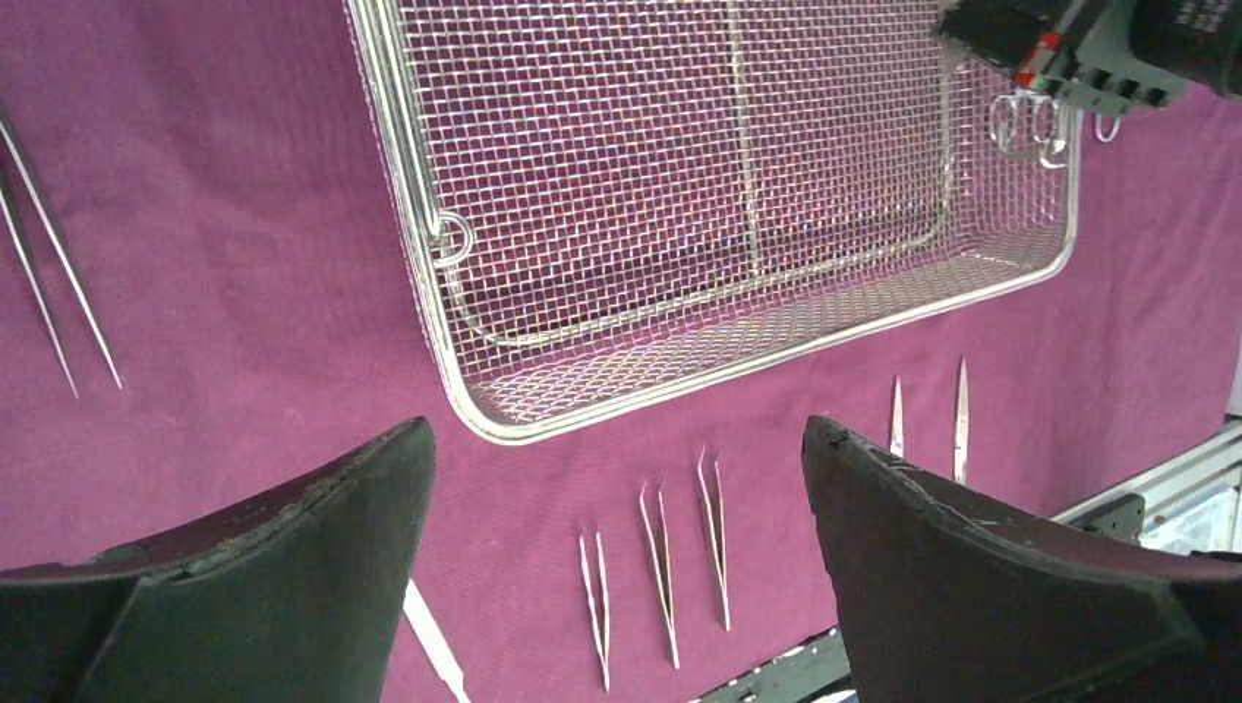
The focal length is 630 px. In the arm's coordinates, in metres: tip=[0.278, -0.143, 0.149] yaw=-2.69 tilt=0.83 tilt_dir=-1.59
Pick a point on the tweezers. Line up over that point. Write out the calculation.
Tweezers: pixel (10, 208)
Going straight down, the gripper lands at: (476, 348)
Offset right in the picture: about -0.146 m
Offset up in the picture: about 0.056 m
Picture right, in the arm's axes = (cos(yaw), sin(yaw)) = (cos(-2.69), sin(-2.69)) = (-0.900, -0.436)
Picture up, in the arm's axes = (-sin(yaw), cos(yaw)) = (0.436, -0.900)
Move = offset right * picture right + offset up * picture up = -0.146 * (-0.900, -0.436) + 0.056 * (0.436, -0.900) = (0.156, 0.013) m
Target = tip + move = (0.278, -0.143) + (0.156, 0.013) = (0.434, -0.130) m
Distance to move = sqrt(0.156^2 + 0.013^2) = 0.157 m
Lined up already (within 0.02 m)? 0.157 >= 0.02, so no
